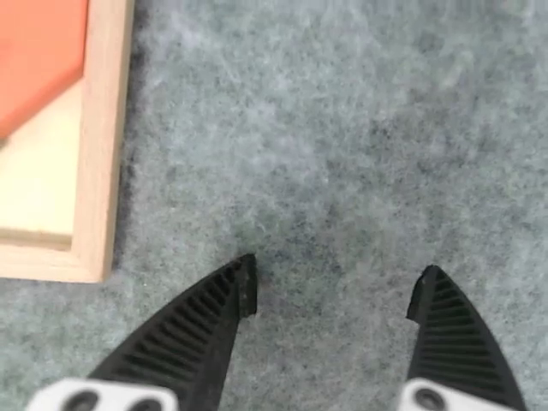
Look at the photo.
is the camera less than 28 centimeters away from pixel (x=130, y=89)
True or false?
true
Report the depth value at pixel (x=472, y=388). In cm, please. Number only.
7.8
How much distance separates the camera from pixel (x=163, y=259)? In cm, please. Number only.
12.1
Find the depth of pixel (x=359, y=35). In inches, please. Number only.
4.6
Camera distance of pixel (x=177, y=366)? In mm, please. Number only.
83
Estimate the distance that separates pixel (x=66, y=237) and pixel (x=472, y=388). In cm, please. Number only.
11.2
